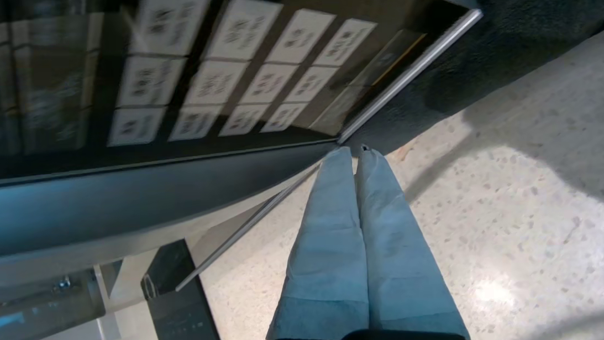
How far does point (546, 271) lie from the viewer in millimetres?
166

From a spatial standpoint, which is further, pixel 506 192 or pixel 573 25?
pixel 506 192

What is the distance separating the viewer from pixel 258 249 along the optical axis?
1.172 ft

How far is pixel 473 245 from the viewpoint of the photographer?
7.55 inches

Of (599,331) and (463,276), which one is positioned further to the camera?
(463,276)

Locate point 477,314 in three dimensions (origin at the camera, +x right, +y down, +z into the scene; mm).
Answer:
(99, 82, 195)

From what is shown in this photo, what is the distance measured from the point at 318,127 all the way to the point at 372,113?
0.029m

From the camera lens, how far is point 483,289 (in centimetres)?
19.0

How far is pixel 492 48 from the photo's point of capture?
14.2cm

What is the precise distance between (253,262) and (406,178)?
0.210 m

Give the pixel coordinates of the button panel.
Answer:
(229, 63)

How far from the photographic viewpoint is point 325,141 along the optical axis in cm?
16.4

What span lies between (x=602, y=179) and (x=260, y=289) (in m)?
0.305

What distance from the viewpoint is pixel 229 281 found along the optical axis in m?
0.416

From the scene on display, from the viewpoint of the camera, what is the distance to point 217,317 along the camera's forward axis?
458 mm

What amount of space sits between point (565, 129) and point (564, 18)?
0.048 meters

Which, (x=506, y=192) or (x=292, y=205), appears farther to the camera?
(x=292, y=205)

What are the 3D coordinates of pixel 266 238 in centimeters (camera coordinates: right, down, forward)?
(-3.5, 6.5, 34.3)
